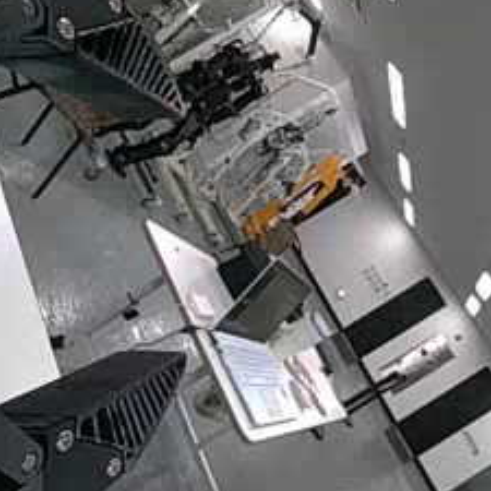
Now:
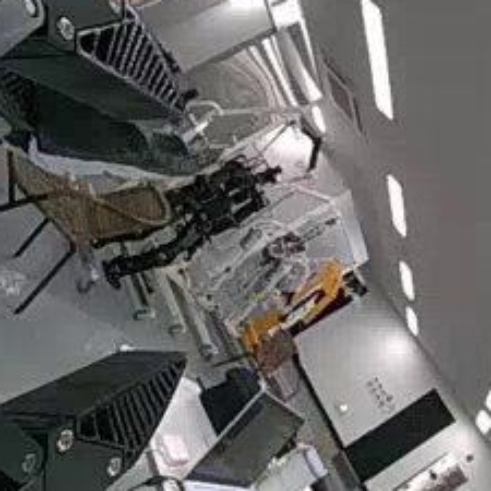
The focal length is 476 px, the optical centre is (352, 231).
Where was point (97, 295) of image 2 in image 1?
[105, 183]
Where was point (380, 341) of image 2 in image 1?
[378, 231]
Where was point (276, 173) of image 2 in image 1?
[274, 60]
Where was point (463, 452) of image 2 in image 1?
[452, 332]
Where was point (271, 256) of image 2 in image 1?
[271, 146]
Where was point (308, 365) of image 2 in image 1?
[308, 254]
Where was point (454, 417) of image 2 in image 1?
[446, 302]
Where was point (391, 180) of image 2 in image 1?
[391, 68]
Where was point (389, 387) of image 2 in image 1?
[385, 274]
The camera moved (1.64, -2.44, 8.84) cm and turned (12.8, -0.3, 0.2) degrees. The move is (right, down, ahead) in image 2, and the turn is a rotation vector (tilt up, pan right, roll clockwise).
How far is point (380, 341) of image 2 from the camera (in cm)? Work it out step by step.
Match in image 1: (378, 231)
Lens distortion: small
Without the rotation = (378, 231) rotated by (-12.8, 0.3, -0.2) degrees = (381, 339)
Parallax in y = 339 - 341 = -2 px, too small to triangulate
Depth ≈ 874.5 cm
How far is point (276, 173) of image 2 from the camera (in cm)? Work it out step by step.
Match in image 1: (274, 60)
Lens distortion: small
Without the rotation = (274, 60) rotated by (-12.8, 0.3, -0.2) degrees = (280, 173)
Parallax in x = 280 - 276 = 4 px, too small to triangulate
Depth ≈ 340.4 cm
